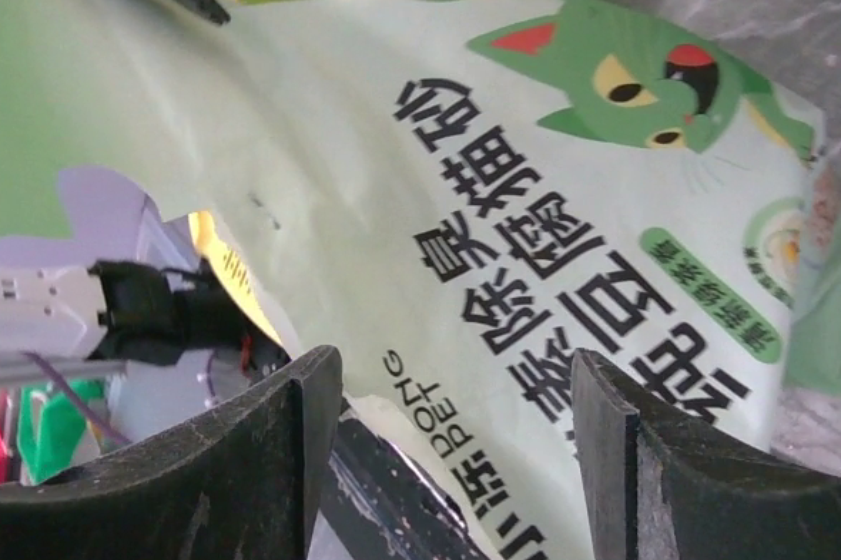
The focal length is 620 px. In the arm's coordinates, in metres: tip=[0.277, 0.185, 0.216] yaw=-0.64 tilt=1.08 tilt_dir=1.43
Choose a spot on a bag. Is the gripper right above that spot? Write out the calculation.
Bag: at (508, 181)
Where the gripper would land: (751, 325)
Gap right in the image: about -0.030 m
Gap up in the image: about 0.054 m
Image right, in the arm's axes = (cos(yaw), sin(yaw)) = (cos(-0.64), sin(-0.64)) = (0.802, -0.597)
Image up, in the arm's axes = (-sin(yaw), cos(yaw)) = (0.597, 0.802)
Move = gap right * image right + gap up * image up = -0.030 * (0.802, -0.597) + 0.054 * (0.597, 0.802) = (0.008, 0.061) m
Target = tip + move = (0.277, 0.185) + (0.008, 0.061) = (0.285, 0.246) m
Length of the move = sqrt(0.008^2 + 0.061^2) = 0.062 m
Lined up (within 0.02 m)? 0.062 >= 0.02, so no
